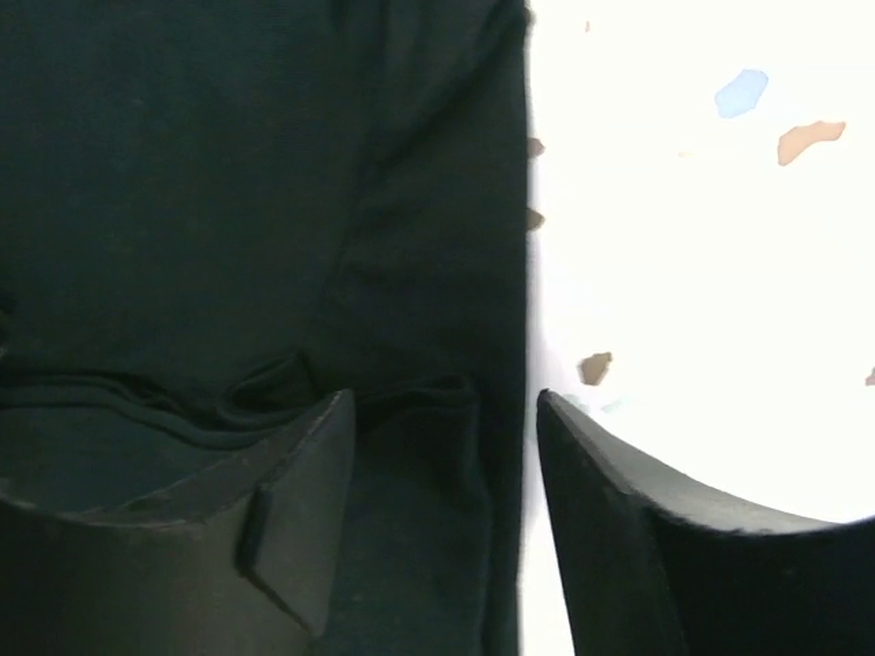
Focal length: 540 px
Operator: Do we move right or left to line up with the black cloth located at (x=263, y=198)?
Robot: To reach the black cloth located at (x=263, y=198), the hand has to go left.
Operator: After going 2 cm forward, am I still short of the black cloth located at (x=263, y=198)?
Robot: Yep
